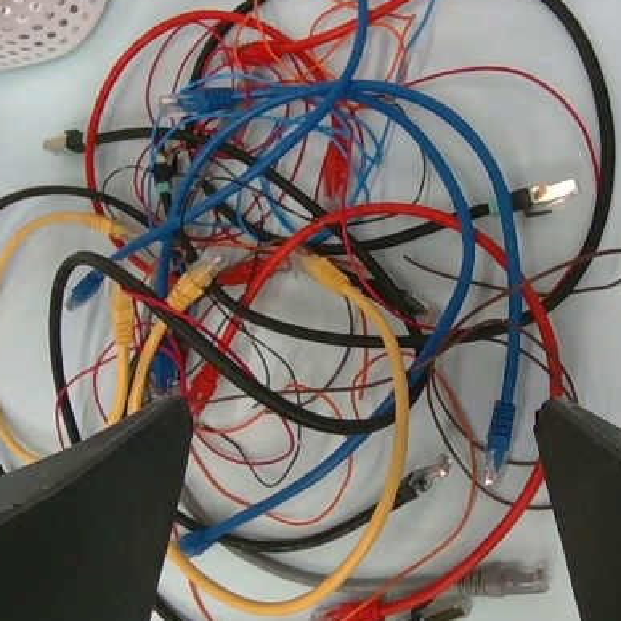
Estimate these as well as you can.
<question>Does the end effector need a leftward or rightward shift to align with the white perforated plastic basket at (40, 2)? Tell me briefly.</question>
<answer>I'd say left.</answer>
<question>How far forward along the approach axis does the white perforated plastic basket at (40, 2) sit relative to the gripper's fingertips? Tell me briefly.</question>
<answer>Close to 315mm.</answer>
